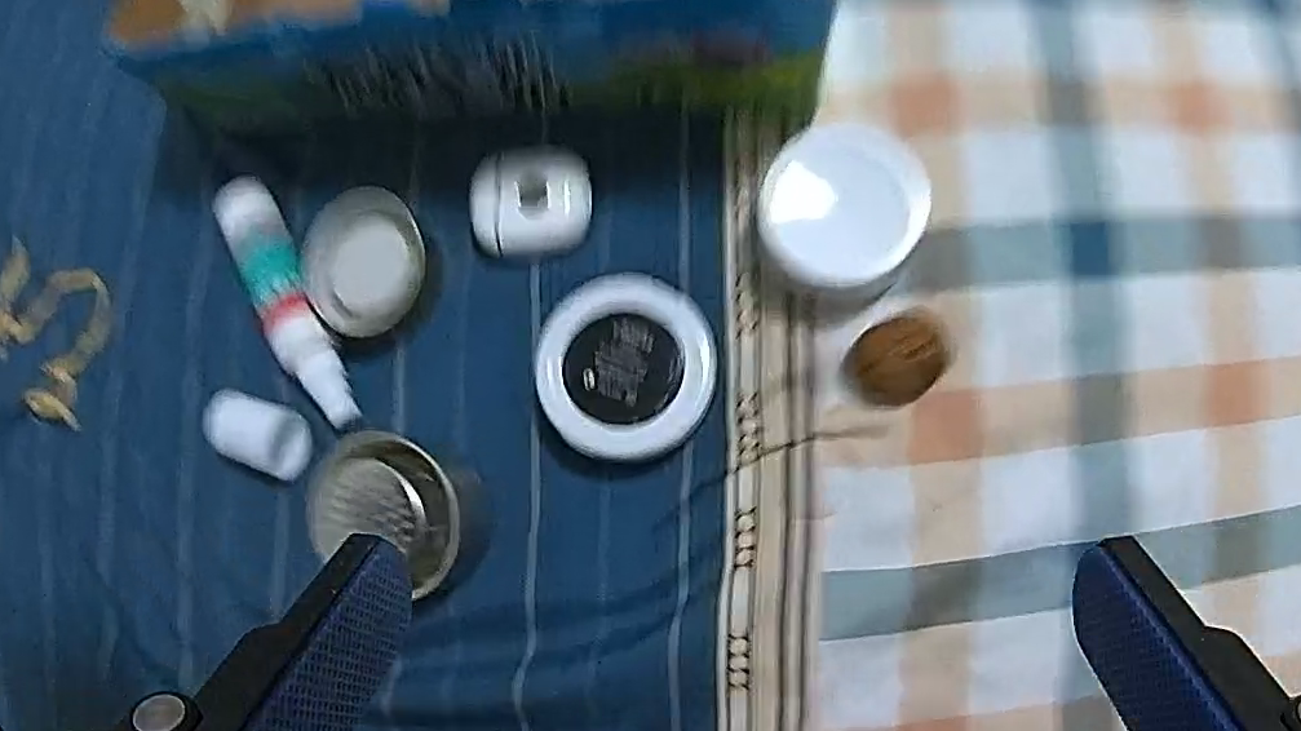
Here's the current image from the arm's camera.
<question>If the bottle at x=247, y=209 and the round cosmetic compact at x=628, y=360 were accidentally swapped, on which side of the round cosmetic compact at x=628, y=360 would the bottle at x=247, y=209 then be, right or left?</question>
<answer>right</answer>
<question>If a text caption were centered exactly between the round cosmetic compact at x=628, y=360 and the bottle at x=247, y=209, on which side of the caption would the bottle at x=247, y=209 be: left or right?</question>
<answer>left</answer>
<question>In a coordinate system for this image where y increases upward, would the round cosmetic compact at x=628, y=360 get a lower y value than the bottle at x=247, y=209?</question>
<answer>yes</answer>
